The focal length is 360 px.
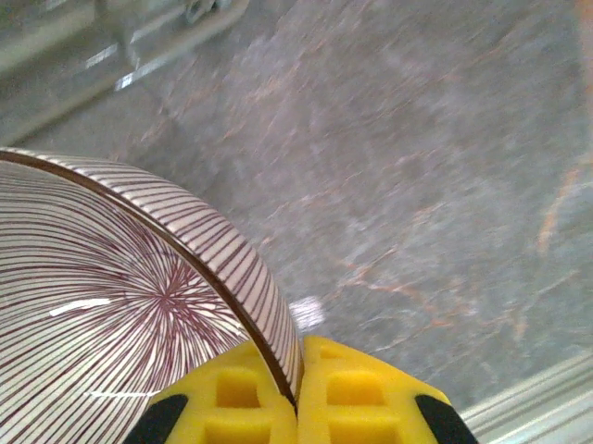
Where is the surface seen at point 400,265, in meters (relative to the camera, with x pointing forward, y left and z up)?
(0.246, -0.068, -0.031)

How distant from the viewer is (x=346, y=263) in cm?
23.5

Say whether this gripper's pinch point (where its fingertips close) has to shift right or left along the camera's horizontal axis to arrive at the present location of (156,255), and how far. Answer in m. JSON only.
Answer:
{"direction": "left", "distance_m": 0.047}

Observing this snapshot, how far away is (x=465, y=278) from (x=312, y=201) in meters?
0.130

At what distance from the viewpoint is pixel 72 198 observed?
102 mm

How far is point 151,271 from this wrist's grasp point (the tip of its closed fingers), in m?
0.060

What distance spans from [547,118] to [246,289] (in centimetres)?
28.7

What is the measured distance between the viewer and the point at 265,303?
0.230ft

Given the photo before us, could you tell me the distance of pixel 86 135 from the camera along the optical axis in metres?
0.189

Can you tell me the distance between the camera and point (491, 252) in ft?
0.865

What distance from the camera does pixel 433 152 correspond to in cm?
24.2

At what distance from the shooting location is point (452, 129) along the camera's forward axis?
0.798ft

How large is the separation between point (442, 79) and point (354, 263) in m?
0.134

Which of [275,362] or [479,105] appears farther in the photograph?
[479,105]

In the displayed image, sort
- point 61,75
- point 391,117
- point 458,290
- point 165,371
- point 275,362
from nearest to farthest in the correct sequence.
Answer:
point 275,362 < point 165,371 < point 61,75 < point 391,117 < point 458,290

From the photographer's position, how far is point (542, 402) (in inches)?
11.66

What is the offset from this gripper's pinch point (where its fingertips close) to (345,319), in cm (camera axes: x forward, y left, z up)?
(14.7, -2.9, -3.2)

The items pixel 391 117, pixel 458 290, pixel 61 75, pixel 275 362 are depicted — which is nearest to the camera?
pixel 275 362

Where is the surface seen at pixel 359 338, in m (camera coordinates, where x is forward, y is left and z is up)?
(0.245, -0.040, -0.081)

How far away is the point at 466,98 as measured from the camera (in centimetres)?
24.3

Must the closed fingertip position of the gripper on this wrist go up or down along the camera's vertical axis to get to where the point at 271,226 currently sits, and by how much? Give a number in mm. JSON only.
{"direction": "up", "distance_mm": 31}

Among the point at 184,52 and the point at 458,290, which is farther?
the point at 458,290

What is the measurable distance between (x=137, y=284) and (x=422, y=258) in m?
0.188

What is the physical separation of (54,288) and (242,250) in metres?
0.078

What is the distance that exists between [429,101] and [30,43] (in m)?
0.226

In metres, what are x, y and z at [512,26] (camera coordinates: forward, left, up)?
(0.245, -0.145, 0.132)

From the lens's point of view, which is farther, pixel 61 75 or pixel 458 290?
pixel 458 290
